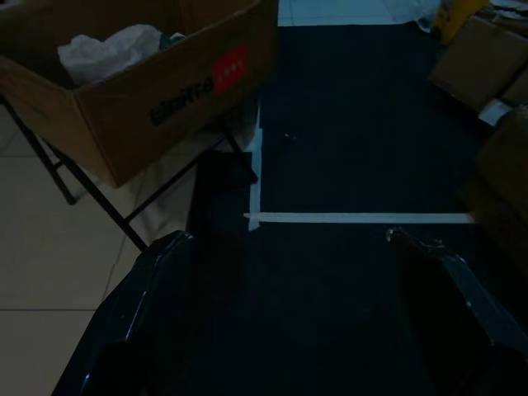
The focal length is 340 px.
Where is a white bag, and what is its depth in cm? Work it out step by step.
Position in the image: (91, 59)
Endpoints: (66, 69), (152, 26)
Span in pixels = √((152 - 66)² + (69 - 26)²) = 96 px
Actual span ≈ 17.6 cm
Distance from the camera = focal length · actual span / span in pixels = 340 · 17.6 / 96 = 62.3 cm
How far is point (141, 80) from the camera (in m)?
0.484
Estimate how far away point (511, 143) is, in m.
0.790
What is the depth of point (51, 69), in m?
0.669
